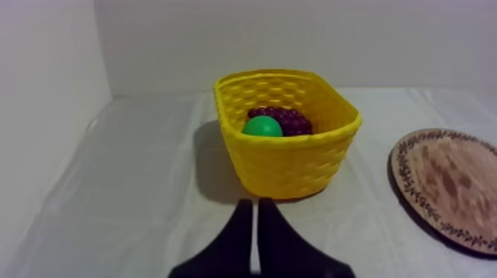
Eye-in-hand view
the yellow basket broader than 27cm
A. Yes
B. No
B.
